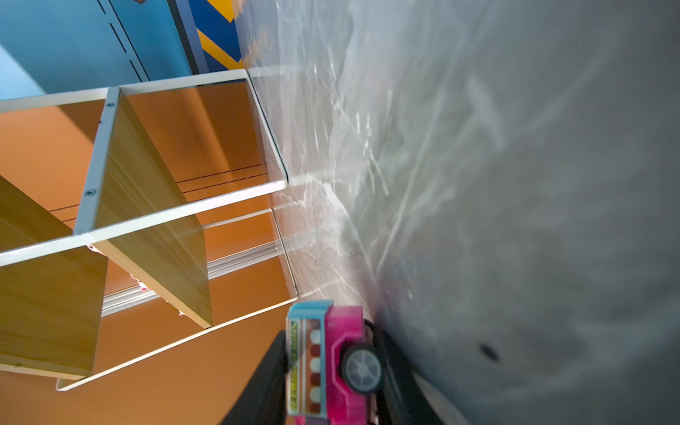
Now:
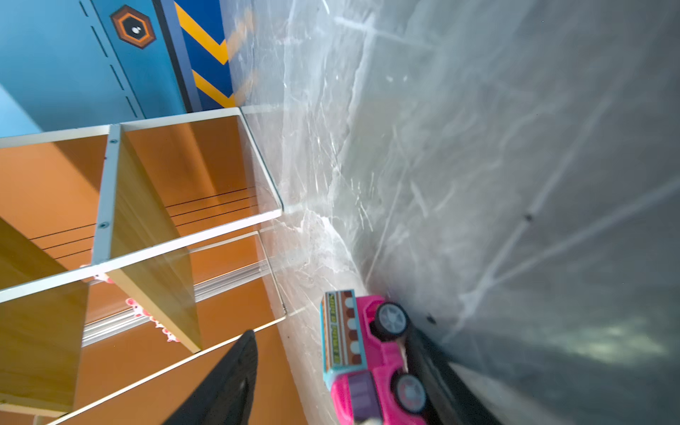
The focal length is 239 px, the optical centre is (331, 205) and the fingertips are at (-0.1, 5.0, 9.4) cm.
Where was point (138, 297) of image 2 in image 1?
[135, 271]
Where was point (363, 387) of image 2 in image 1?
out of view
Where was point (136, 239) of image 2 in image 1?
[133, 210]
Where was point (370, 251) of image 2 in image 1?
[384, 227]
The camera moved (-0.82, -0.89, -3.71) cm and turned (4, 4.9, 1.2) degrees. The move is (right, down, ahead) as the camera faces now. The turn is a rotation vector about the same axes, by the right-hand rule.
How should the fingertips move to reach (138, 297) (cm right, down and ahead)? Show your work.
Match in image 1: (135, 271)
Lens distortion: small
With the camera's turn undone = (135, 271) rotated by (-4, -4.9, -1.2) degrees = (94, 300)
Shift in x = 94 - 138 = -44 px
Pixels from centre = 94 - 331 = -237 px
Depth = (focal length * move right - pixels from centre * move ahead) / shift = (239 * (-0.82) - (-237) * (-3.71)) / (-44) = (-195.98 - 879.27) / (-44) = -1075.25 / (-44) = 24.4 cm
Right of the camera: about -19.7 cm
Down from the camera: about 8.9 cm
Offset = (right, down, depth) - fingertips = (-19.7, 8.9, 24.4) - (-0.1, 5.0, 9.4) = (-19.6, 3.9, 15.0) cm
Would the fingertips close on that exact spot? no
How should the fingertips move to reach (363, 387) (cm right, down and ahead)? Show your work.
Match in image 1: out of view, so can't triangulate
Estimated depth: about 7.6 cm
Right of the camera: about 1.0 cm
Down from the camera: about 5.4 cm
Offset = (right, down, depth) - fingertips = (1.0, 5.4, 7.6) - (-0.1, 5.0, 9.4) = (1.1, 0.4, -1.8) cm
Would the fingertips close on that exact spot? yes
